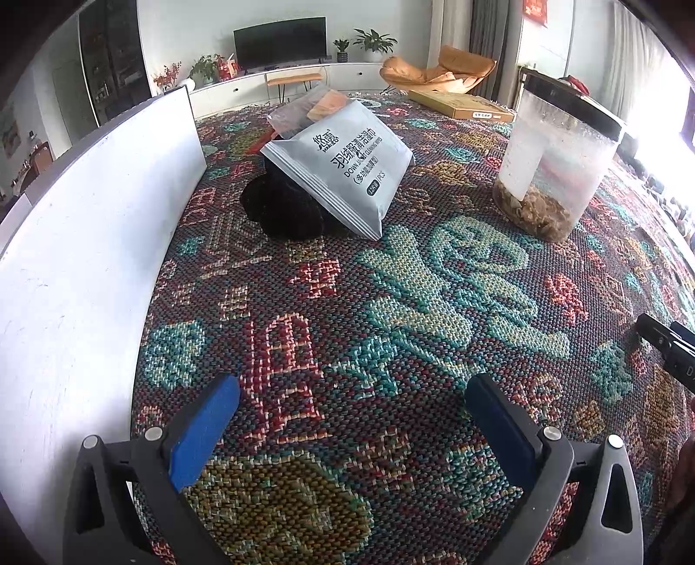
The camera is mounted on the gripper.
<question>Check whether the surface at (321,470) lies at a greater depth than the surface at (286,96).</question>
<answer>no</answer>
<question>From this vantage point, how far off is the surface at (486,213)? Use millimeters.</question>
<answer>about 185 mm</answer>
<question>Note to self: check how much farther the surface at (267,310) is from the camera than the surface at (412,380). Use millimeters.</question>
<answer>about 21 mm</answer>
